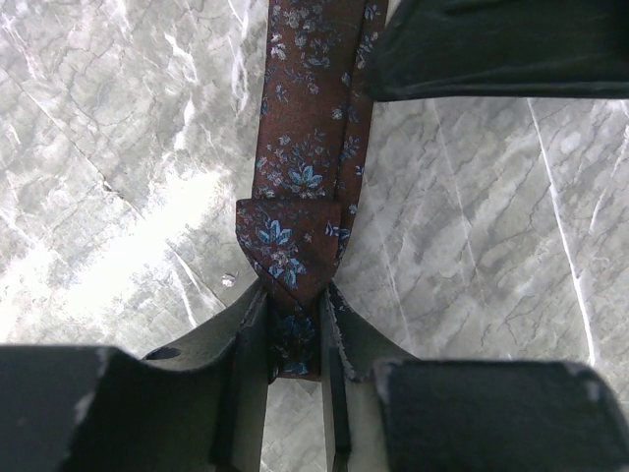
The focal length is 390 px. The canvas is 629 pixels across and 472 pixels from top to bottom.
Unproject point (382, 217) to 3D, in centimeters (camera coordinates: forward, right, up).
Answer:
(15.5, 2.8, 0.8)

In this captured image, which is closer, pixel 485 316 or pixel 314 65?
pixel 314 65

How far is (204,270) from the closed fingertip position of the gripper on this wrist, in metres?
0.037

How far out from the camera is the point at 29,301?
0.146m

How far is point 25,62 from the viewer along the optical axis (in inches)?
5.33

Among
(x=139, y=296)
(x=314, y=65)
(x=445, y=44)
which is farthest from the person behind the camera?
(x=139, y=296)

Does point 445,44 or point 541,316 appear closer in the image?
point 445,44

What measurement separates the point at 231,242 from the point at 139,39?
3.18 inches

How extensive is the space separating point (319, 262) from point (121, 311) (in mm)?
84

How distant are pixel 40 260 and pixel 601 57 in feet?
0.608

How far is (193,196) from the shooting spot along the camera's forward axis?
0.482 feet

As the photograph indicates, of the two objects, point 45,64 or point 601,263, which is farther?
point 601,263

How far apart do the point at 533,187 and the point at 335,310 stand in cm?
10.8

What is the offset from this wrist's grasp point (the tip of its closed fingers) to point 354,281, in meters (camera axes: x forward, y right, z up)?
(0.008, 0.023, 0.000)

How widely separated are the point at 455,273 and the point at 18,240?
172mm

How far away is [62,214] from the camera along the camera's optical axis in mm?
143

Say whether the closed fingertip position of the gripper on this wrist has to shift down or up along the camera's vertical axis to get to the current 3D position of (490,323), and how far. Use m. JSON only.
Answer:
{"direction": "down", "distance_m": 0.019}

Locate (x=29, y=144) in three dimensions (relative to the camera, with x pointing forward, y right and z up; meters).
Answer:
(0.139, -0.103, 0.034)

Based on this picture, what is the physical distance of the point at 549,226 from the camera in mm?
162

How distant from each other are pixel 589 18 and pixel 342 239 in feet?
0.291

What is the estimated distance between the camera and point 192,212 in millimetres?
148

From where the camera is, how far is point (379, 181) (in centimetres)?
15.3

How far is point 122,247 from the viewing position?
147 mm

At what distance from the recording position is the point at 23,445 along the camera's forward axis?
0.097ft

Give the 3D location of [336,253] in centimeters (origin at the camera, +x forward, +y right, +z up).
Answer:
(12.9, 0.8, -0.5)

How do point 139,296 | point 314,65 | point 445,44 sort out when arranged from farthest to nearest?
point 139,296 → point 314,65 → point 445,44

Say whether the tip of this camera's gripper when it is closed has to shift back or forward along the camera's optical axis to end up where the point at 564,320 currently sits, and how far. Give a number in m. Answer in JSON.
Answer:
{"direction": "forward", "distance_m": 0.020}
